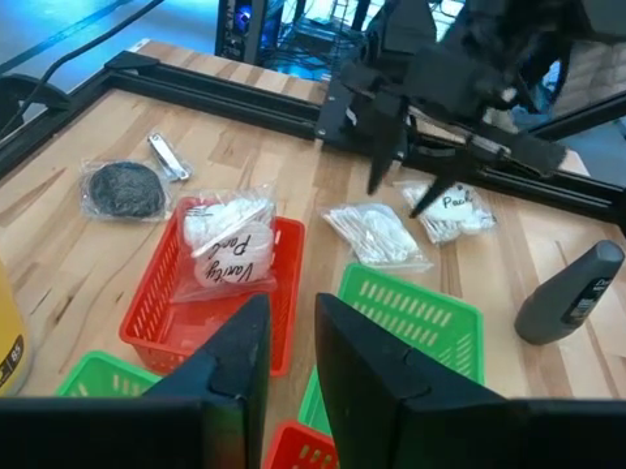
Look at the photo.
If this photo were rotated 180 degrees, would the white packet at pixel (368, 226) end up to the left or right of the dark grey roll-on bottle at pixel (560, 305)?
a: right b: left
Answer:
a
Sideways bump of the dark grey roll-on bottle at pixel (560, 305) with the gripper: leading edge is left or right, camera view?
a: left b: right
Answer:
b
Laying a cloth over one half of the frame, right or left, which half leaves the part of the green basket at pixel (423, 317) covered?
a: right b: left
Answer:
a
